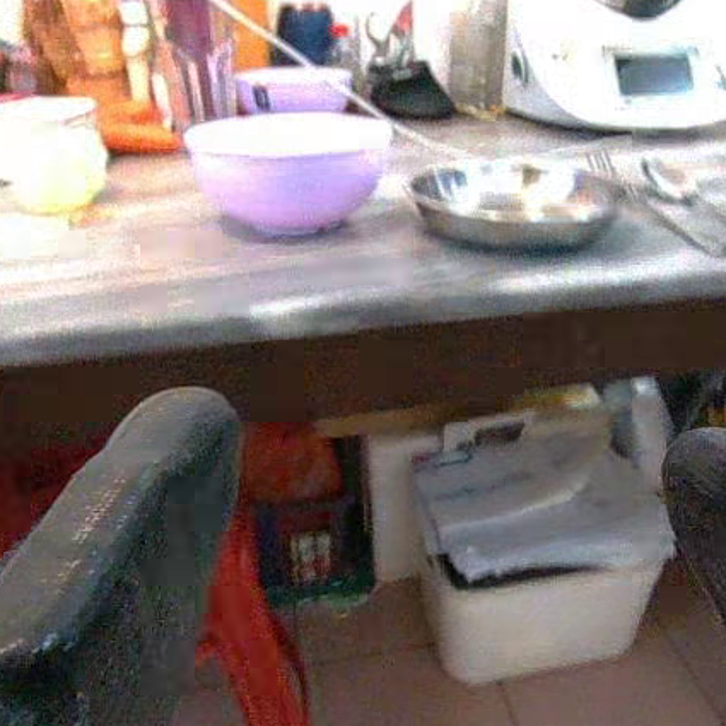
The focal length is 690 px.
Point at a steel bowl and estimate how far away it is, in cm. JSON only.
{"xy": [567, 219], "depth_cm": 43.6}
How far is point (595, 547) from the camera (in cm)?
91.4
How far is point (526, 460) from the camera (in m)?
1.027
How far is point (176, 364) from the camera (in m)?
0.397
